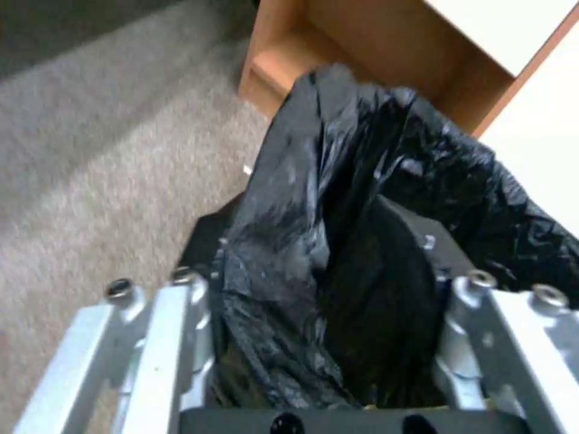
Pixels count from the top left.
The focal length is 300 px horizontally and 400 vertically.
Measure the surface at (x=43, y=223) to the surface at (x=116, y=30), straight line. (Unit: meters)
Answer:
0.340 meters.
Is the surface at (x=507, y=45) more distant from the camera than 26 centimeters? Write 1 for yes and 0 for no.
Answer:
1
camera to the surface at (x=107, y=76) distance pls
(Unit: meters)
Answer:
0.484 meters.
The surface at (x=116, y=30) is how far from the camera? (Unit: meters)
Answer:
0.546 meters.
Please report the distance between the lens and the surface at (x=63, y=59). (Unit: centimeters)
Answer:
46.2 centimeters.
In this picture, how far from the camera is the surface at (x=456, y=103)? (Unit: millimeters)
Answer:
590 millimeters.
